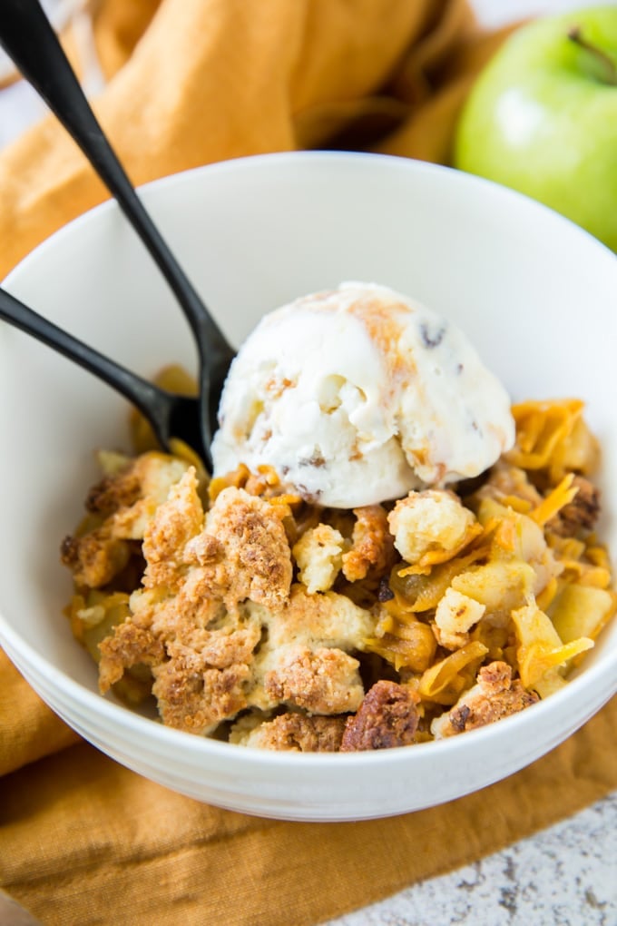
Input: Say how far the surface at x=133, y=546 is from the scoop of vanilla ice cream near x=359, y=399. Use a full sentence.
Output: From the surface at x=133, y=546 to the scoop of vanilla ice cream near x=359, y=399 it is 6.0 centimeters.
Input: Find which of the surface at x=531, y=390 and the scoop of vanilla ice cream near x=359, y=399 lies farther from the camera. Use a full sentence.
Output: Between the surface at x=531, y=390 and the scoop of vanilla ice cream near x=359, y=399, the one lying at greater depth is the surface at x=531, y=390.
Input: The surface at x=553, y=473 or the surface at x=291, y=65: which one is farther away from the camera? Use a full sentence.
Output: Of the surface at x=553, y=473 and the surface at x=291, y=65, the one farther from the camera is the surface at x=291, y=65.
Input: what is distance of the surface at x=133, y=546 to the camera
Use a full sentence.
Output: The camera is separated from the surface at x=133, y=546 by 30.9 centimeters.
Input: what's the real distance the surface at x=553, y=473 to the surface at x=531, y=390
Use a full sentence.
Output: Measured point to point, the surface at x=553, y=473 and the surface at x=531, y=390 are 3.5 centimeters apart.
